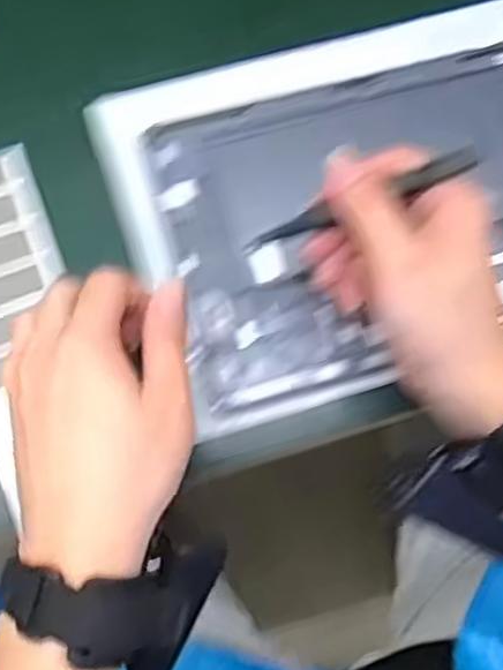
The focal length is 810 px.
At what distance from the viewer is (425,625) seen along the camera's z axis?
0.619 metres

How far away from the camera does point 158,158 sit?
0.449 m

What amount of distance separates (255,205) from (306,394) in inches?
4.39

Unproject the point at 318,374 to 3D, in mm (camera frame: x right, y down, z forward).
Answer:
(36, 21, 422)

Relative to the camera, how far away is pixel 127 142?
1.470 ft

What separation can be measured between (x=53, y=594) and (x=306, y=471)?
75.4 cm

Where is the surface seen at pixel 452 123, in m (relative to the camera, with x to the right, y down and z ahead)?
(0.119, -0.124, 0.474)

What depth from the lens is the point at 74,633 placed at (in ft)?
1.000

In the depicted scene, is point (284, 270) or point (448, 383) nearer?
point (448, 383)

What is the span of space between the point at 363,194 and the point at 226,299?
107 millimetres

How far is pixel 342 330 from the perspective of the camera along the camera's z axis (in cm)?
42.7

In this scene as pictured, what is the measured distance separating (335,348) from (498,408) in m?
0.099

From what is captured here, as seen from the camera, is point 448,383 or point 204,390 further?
point 204,390

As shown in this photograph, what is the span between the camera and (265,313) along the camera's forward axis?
0.431 m

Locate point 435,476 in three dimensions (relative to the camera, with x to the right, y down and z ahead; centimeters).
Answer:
(8.6, 6.6, 37.3)

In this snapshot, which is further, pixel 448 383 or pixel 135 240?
pixel 135 240

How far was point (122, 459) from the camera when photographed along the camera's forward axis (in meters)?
0.322

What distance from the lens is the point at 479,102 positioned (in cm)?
47.5

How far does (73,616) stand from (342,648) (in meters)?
0.804

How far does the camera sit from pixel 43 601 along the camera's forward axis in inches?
12.08

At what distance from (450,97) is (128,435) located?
288mm
